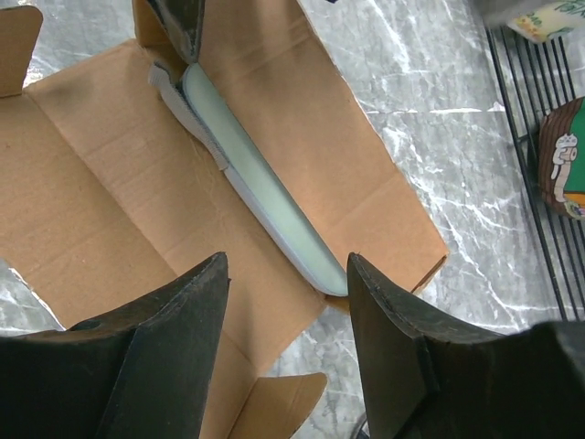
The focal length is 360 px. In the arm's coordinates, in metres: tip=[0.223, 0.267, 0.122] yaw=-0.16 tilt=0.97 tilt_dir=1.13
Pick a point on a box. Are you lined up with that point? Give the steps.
Box: at (116, 201)
Where the gripper would land if it went straight down: (234, 249)
Offset right in the image ~ -0.076 m
Offset up in the image ~ 0.032 m
Image right, in the arm's axes = (cos(yaw), sin(yaw)) = (cos(-0.16), sin(-0.16)) = (0.987, -0.159)
Image up, in the arm's axes = (-sin(yaw), cos(yaw)) = (0.159, 0.987)
Move = offset right * image right + offset up * image up = -0.076 * (0.987, -0.159) + 0.032 * (0.159, 0.987) = (-0.070, 0.044) m
Target = tip + move = (0.223, 0.267) + (-0.070, 0.044) = (0.153, 0.311) m
Distance to move = sqrt((-0.070)**2 + 0.044**2) = 0.083 m
Lined up (within 0.02 m)? 0.083 >= 0.02, so no
